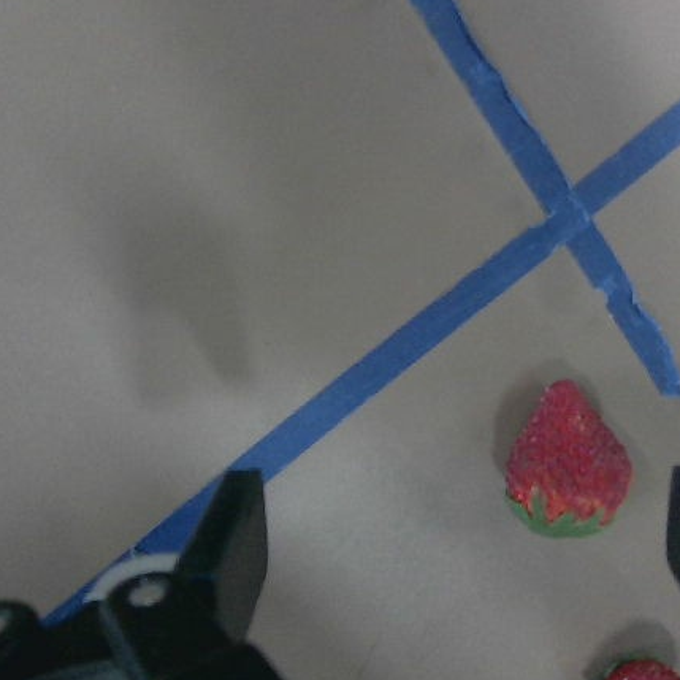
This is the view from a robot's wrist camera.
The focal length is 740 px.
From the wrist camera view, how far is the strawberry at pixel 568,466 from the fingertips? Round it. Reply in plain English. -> Distance is 0.03 metres.
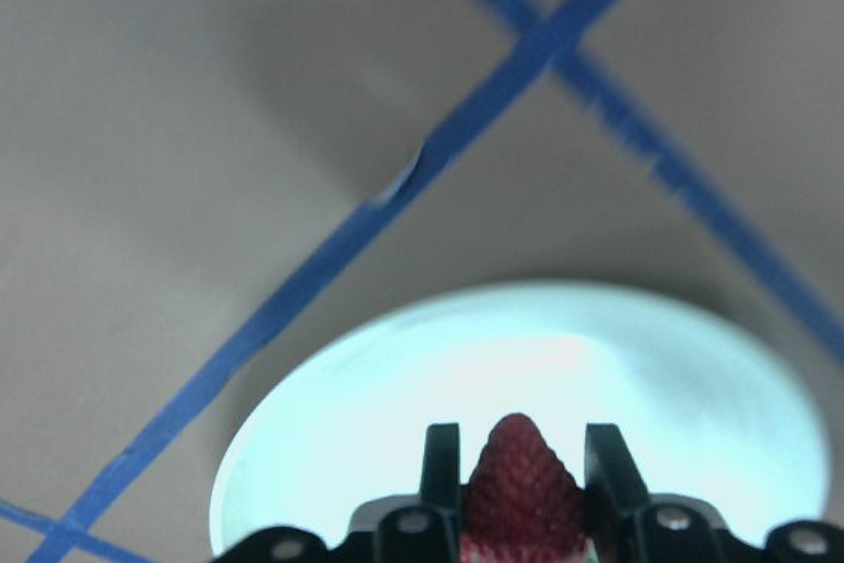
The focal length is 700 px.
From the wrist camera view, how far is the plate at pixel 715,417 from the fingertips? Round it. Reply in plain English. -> Distance is 0.09 metres.
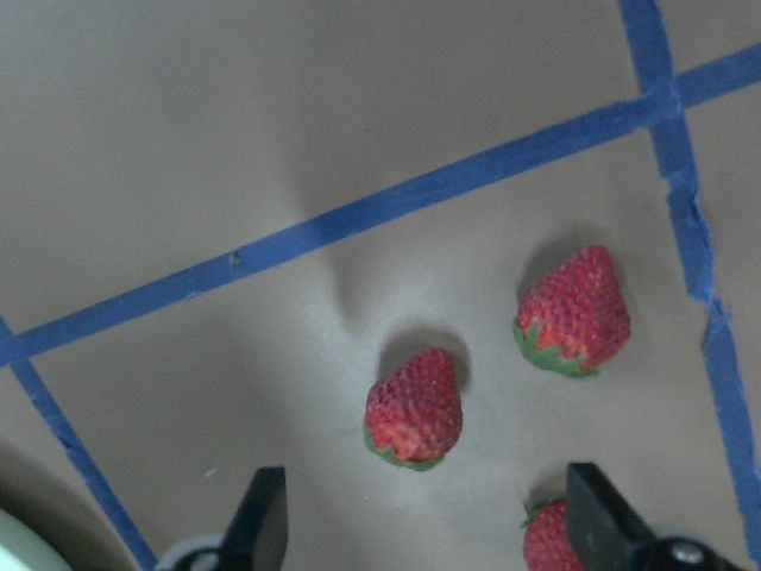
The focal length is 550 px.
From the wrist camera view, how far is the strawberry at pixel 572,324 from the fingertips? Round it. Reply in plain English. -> Distance is 0.06 metres.
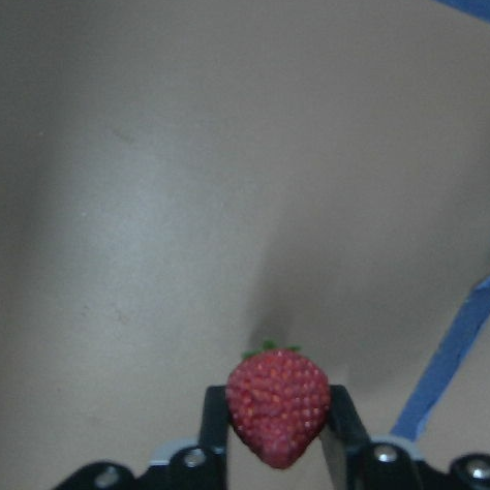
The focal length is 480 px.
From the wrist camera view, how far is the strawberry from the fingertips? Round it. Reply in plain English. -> Distance is 0.03 metres.
